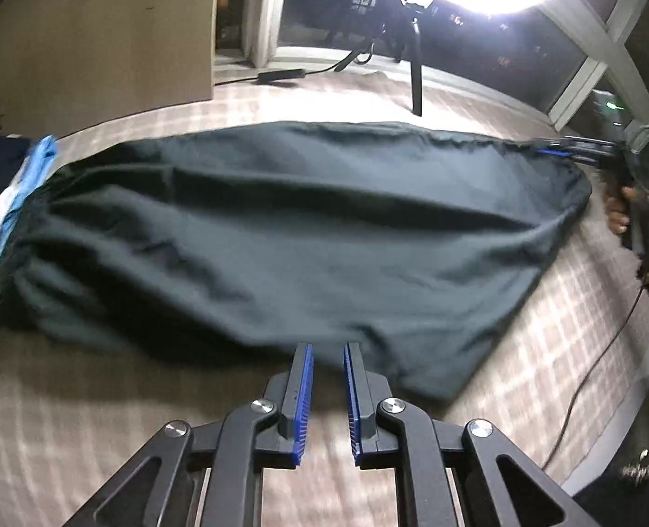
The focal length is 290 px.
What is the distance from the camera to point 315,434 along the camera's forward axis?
0.16m

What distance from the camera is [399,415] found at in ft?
0.22

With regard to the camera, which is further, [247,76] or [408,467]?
[247,76]

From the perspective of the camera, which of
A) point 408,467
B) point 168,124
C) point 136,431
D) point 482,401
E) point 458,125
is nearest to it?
point 408,467

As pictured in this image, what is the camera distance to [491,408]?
0.19 meters

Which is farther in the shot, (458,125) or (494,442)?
(458,125)

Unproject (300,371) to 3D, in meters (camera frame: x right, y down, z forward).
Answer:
(-0.008, 0.036, 0.091)

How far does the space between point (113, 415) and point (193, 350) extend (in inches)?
3.19

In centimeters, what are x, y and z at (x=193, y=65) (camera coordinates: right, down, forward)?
(-16.4, -24.8, 26.4)

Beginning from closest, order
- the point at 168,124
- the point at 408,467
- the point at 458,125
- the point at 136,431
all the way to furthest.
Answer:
the point at 408,467 → the point at 136,431 → the point at 168,124 → the point at 458,125

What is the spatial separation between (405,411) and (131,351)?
18.4 cm

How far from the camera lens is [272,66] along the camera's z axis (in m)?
0.39

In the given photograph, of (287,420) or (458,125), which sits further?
(458,125)

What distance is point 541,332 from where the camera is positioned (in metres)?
0.24

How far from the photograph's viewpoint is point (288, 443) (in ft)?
0.21

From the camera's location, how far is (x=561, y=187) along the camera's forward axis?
0.33 meters

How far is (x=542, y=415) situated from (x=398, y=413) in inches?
10.05

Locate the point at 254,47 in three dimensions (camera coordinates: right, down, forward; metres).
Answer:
(-0.112, -0.344, 0.346)

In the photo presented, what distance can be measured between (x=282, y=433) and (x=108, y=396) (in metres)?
0.17

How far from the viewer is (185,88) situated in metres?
0.29

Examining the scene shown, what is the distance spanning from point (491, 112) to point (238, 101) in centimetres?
54.4

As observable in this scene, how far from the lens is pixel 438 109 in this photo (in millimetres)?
430

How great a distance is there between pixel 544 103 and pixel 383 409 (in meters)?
1.06
